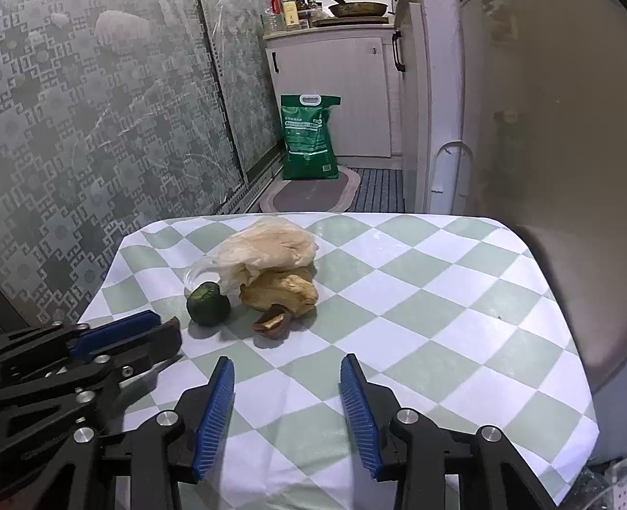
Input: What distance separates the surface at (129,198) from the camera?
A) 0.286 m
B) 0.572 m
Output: B)
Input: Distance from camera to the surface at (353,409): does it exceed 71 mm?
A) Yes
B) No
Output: A)
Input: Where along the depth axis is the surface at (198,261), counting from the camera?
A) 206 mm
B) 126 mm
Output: A)
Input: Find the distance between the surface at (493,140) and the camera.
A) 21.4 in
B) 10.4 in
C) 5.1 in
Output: B)
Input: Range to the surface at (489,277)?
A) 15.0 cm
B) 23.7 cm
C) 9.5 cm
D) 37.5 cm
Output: A)
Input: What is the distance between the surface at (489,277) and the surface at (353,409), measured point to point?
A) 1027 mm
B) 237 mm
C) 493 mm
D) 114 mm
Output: D)
